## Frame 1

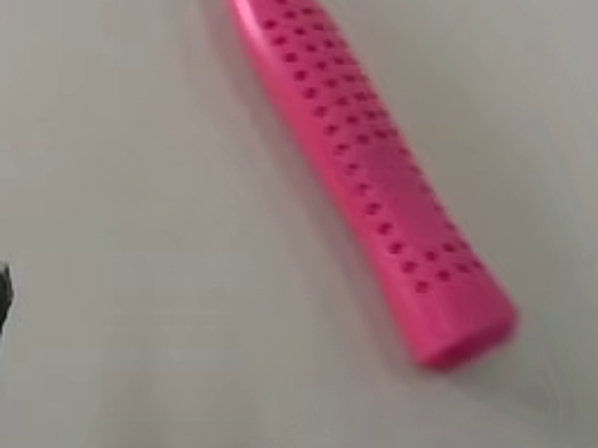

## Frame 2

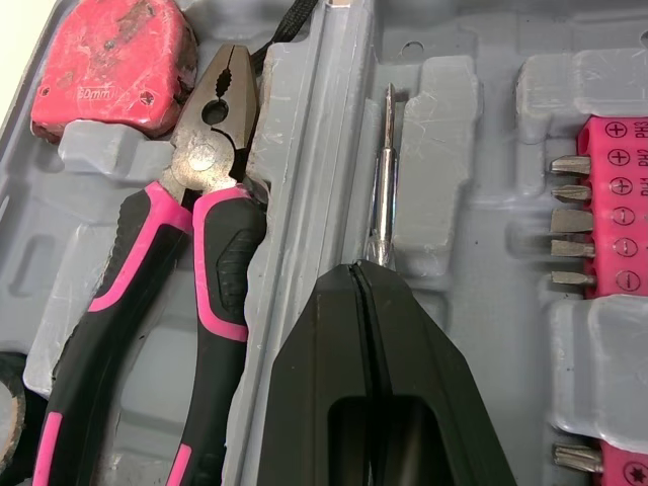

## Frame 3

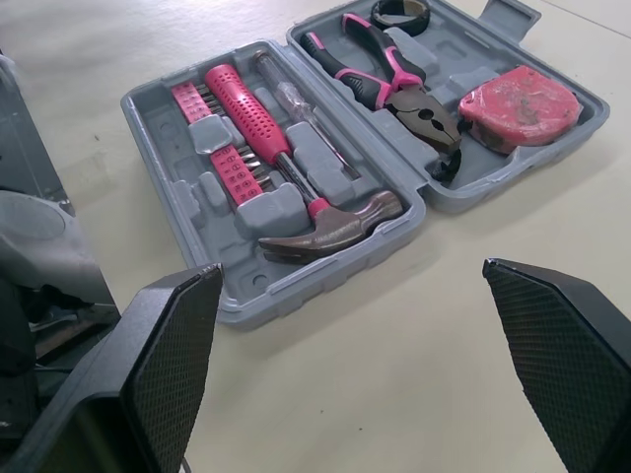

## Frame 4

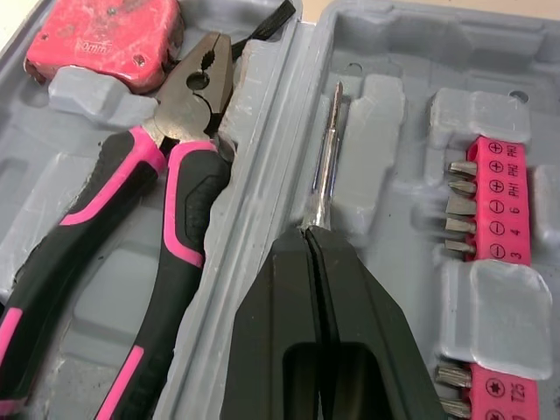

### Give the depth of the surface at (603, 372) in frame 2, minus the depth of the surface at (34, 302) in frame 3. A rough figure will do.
-28 centimetres.

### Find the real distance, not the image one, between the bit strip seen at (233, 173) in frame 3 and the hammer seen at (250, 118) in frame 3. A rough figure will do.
5 centimetres.

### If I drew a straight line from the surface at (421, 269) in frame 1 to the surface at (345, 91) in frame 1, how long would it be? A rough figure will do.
4 centimetres.

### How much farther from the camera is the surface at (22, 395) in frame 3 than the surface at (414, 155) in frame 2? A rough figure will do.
17 centimetres.

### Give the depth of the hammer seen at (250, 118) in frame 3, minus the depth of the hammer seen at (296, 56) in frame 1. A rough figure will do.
6 centimetres.

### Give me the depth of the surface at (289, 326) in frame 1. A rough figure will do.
18 centimetres.

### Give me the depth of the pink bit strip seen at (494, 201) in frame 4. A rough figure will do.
11 centimetres.

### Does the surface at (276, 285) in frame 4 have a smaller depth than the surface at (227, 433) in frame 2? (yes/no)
Yes.

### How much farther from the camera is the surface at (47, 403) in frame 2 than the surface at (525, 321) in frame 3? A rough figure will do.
4 centimetres.

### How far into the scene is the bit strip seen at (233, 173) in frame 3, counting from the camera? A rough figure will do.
23 centimetres.

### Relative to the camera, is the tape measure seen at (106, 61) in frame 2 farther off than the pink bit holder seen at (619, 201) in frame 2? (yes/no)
Yes.

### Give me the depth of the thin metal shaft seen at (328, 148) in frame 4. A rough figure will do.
13 centimetres.

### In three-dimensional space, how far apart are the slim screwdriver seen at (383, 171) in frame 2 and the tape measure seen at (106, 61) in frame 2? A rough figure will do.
11 centimetres.

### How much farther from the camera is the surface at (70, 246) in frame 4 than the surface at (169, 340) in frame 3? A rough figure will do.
4 centimetres.

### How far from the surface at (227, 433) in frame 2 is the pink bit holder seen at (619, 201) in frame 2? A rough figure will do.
11 centimetres.

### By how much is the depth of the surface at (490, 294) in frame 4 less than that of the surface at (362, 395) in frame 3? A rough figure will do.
8 centimetres.

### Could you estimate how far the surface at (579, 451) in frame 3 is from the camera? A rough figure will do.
7 centimetres.

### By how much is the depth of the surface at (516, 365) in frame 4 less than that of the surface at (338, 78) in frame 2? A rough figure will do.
3 centimetres.

